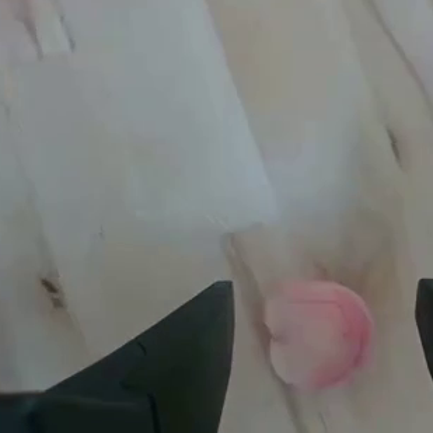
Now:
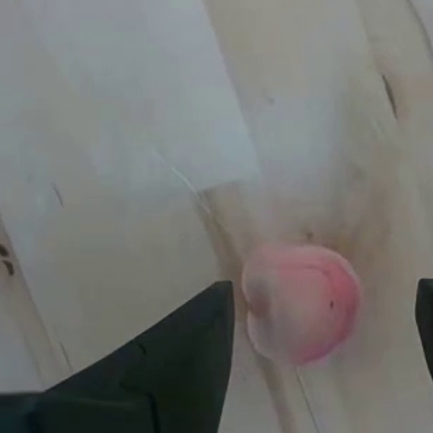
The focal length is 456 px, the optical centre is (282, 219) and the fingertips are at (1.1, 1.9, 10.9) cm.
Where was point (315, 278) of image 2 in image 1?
[330, 311]
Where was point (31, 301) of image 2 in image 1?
[77, 332]
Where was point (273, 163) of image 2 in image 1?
[291, 208]
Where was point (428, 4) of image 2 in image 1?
[426, 66]
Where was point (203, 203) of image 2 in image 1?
[229, 245]
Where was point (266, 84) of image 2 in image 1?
[284, 140]
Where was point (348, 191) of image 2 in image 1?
[358, 232]
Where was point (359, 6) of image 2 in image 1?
[365, 70]
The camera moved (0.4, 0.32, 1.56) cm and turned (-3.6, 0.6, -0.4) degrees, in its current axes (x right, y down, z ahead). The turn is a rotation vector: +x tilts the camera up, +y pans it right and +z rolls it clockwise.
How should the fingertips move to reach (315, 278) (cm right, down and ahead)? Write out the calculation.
Same point in image 1: (330, 311)
Lens distortion: small
Corrected for the turn = (330, 311) rotated by (3.6, -0.6, 0.4) degrees = (324, 282)
Shift in x = 324 - 315 = 9 px, too small to triangulate
Depth ≈ 11.2 cm
Right of the camera = (x - centre x) · depth / focal length = (315 - 282) · 11.2 / 456 = 0.8 cm
Down from the camera = (y - centre y) · depth / focal length = (278 - 219) · 11.2 / 456 = 1.4 cm
Offset = (right, down, depth) - fingertips = (0.8, 1.4, 11.2) - (1.1, 1.9, 10.9) = (-0.3, -0.5, 0.3) cm
Would closing now pinch that exact spot? yes
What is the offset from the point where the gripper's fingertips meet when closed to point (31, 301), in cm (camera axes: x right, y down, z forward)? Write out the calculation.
Same point in image 1: (77, 332)
Lens distortion: small
Corrected for the turn = (77, 332) rotated by (3.6, -0.6, 0.4) degrees = (73, 301)
Shift in x = 73 - 31 = 42 px
Pixels from centre = 73 - 282 = -209 px
Depth = (focal length · move right - pixels from centre · move ahead) / shift = (456 · 0.4 - (-209) · 1.56) / 42 = (182.4 - (-326.04)) / 42 = 508.44 / 42 = 12.1 cm
Right of the camera = (x - centre x) · depth / focal length = (31 - 282) · 12.1 / 456 = -6.7 cm
Down from the camera = (y - centre y) · depth / focal length = (301 - 219) · 12.1 / 456 = 2.2 cm
Offset = (right, down, depth) - fingertips = (-6.7, 2.2, 12.1) - (1.1, 1.9, 10.9) = (-7.8, 0.3, 1.2) cm
Would closing now pinch that exact spot? no
